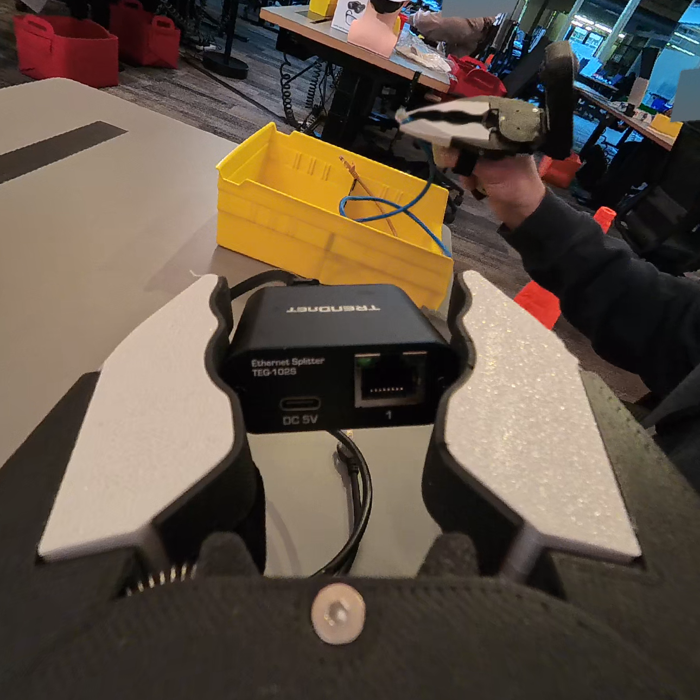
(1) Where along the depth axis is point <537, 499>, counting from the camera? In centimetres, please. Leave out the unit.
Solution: 6.8
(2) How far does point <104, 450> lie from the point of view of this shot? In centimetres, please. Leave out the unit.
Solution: 7.3
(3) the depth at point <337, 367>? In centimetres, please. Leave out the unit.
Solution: 9.9
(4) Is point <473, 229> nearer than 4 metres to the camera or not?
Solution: Yes
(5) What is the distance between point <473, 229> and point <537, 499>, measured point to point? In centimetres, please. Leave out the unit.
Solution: 288.0
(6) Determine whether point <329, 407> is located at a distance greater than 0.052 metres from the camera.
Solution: Yes
